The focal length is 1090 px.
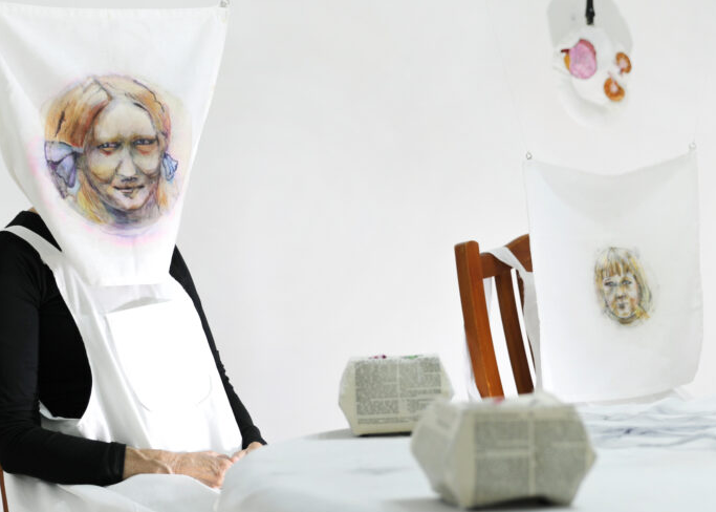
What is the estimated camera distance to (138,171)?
1546 millimetres

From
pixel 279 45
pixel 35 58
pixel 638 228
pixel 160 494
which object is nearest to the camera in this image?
pixel 160 494

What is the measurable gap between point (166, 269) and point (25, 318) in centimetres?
26

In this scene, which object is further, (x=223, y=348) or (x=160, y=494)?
(x=223, y=348)

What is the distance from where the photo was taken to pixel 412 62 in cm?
247

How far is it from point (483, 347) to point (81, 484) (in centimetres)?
58

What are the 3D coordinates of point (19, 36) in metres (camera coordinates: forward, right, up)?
(1.51, -0.46, 0.30)

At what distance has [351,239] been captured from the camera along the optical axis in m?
2.41

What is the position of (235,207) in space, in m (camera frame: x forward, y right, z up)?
(2.34, -0.26, 0.10)

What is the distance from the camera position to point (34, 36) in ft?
4.99

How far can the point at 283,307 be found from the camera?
2363mm

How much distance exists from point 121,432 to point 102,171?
361 millimetres

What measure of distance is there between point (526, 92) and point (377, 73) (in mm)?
367

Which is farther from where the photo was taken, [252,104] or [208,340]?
[252,104]

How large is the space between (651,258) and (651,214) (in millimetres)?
82

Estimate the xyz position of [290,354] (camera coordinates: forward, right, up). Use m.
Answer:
(2.36, -0.14, -0.21)

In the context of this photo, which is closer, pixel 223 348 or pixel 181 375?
pixel 181 375

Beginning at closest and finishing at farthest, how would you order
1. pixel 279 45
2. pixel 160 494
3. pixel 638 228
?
pixel 160 494 < pixel 638 228 < pixel 279 45

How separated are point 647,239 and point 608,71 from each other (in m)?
0.72

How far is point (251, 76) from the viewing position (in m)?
2.36

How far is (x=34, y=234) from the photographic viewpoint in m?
1.49

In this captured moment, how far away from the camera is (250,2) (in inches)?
92.6

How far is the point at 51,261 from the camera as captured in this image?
147 cm
